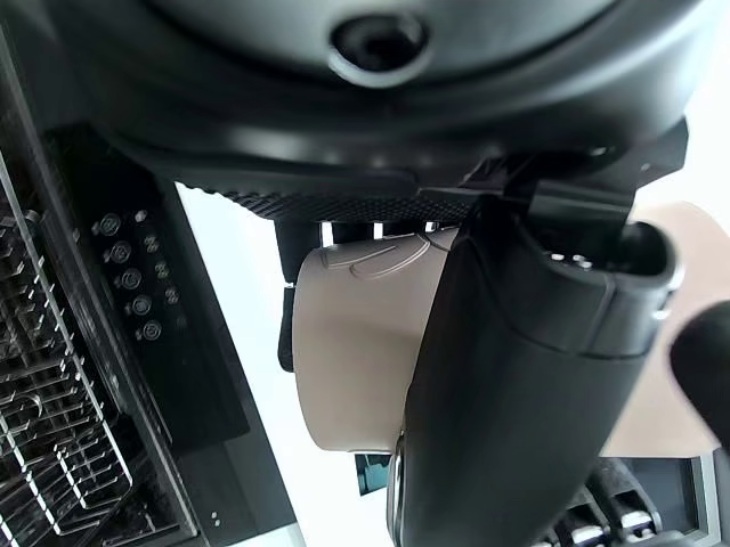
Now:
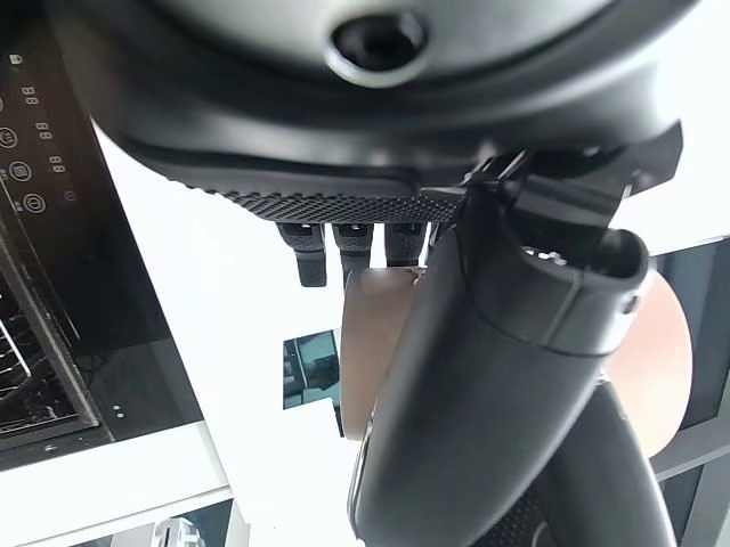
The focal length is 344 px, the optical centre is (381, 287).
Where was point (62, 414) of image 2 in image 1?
[162, 524]
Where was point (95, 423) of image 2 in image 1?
[194, 533]
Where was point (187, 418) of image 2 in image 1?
[278, 521]
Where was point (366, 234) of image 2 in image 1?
on the gripper
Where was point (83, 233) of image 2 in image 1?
[190, 349]
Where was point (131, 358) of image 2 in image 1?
[226, 463]
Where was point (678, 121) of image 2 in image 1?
on the gripper
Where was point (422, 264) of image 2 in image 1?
hidden
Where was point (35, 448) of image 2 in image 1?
out of view
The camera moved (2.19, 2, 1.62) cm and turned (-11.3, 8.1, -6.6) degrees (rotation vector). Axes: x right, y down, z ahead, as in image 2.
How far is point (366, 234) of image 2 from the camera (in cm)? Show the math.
Match in image 1: it moves with the camera, so can't triangulate
Depth ~ 14.2 cm
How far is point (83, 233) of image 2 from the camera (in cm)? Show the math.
Match in image 1: (190, 349)
Lens distortion: small
Without the rotation = (190, 349) rotated by (11.3, -8.1, 6.6) degrees = (120, 256)
Shift in x = 120 - 83 = 37 px
Pixels from centre = 120 - 381 = -261 px
Depth = (focal length * move right - pixels from centre * move ahead) / shift = (344 * 2.19 - (-261) * 1.62) / 37 = (753.36 - (-422.82)) / 37 = 1176.18 / 37 = 31.8 cm
